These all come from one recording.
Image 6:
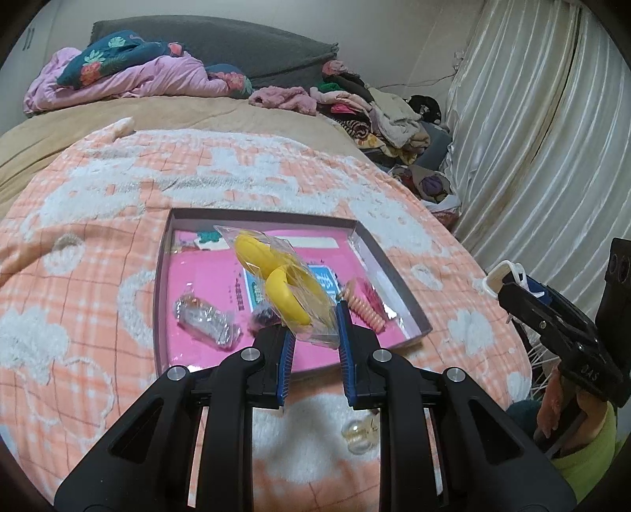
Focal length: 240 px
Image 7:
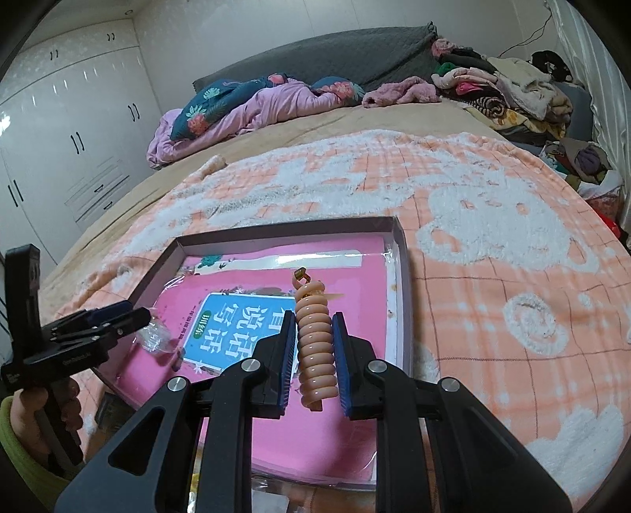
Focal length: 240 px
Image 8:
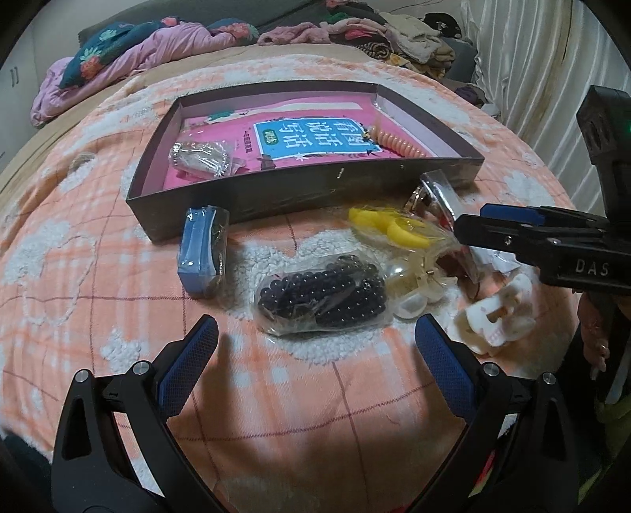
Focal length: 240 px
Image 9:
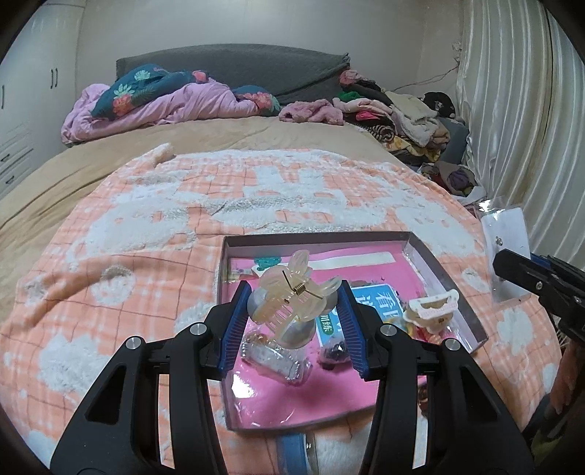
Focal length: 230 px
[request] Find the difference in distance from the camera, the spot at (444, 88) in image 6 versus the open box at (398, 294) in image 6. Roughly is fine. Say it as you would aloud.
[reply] One hundred twenty-one centimetres.
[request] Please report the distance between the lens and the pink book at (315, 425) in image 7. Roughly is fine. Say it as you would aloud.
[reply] Thirteen centimetres.
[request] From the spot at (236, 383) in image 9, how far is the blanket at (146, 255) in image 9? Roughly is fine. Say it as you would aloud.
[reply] Twenty centimetres.
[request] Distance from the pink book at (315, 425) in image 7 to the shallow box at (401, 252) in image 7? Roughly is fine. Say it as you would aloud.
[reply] Fifteen centimetres.
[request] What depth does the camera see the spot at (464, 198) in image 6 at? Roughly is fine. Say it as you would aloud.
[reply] One hundred fifty-seven centimetres.
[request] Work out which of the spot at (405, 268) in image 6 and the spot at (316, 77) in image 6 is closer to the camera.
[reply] The spot at (405, 268) in image 6.
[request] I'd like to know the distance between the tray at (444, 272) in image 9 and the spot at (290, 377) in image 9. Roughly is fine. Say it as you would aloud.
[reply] Twenty-six centimetres.
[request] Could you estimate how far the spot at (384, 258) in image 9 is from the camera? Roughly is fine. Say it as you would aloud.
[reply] Thirty-four centimetres.
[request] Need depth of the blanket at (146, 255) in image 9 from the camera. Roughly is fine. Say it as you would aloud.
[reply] Twenty-five centimetres.
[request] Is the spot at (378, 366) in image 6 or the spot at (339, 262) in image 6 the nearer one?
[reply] The spot at (378, 366) in image 6.
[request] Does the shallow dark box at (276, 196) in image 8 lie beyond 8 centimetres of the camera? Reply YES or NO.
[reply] YES.
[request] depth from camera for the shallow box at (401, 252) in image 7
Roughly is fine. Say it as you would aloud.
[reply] Twenty centimetres.
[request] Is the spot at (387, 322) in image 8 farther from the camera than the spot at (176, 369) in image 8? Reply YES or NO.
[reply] YES.
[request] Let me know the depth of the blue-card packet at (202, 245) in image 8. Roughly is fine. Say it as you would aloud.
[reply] Eleven centimetres.
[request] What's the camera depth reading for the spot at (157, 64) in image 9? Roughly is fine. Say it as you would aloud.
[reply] One hundred twenty-eight centimetres.
